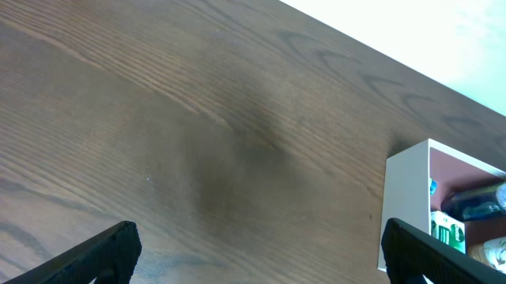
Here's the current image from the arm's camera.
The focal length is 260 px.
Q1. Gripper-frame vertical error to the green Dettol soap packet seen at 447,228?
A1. down: 22.3 centimeters

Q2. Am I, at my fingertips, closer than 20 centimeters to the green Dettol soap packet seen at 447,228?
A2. no

